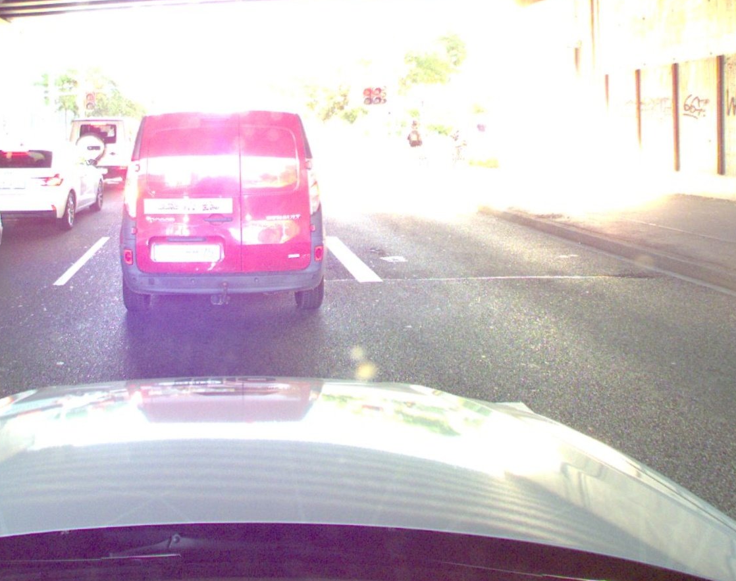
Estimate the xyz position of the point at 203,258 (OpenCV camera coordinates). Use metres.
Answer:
(-1.34, -0.22, 5.09)

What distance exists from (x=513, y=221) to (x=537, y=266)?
147 inches

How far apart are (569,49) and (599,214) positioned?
679 cm

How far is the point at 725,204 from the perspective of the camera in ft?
38.7

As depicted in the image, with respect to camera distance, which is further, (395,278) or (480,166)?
(480,166)

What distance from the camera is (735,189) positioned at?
40.2 ft

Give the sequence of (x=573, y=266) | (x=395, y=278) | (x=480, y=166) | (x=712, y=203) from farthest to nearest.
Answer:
1. (x=480, y=166)
2. (x=712, y=203)
3. (x=573, y=266)
4. (x=395, y=278)

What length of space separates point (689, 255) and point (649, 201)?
4676 millimetres

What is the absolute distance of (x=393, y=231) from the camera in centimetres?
1016

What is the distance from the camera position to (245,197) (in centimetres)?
506

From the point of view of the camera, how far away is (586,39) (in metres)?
15.5

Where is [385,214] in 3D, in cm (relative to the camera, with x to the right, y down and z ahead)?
(24, -138, 1212)

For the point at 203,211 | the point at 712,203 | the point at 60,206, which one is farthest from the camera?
the point at 712,203

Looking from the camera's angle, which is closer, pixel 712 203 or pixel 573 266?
pixel 573 266

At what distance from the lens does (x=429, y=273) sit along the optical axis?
739 cm

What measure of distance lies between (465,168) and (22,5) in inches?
559

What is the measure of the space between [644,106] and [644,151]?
881 millimetres

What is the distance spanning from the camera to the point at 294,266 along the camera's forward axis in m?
5.31

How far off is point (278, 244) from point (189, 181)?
0.88 metres

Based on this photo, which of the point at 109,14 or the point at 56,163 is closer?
the point at 56,163

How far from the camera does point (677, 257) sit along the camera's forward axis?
26.1 ft

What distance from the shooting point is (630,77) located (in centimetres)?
1430

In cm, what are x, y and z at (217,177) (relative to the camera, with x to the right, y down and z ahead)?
(-121, -85, 498)
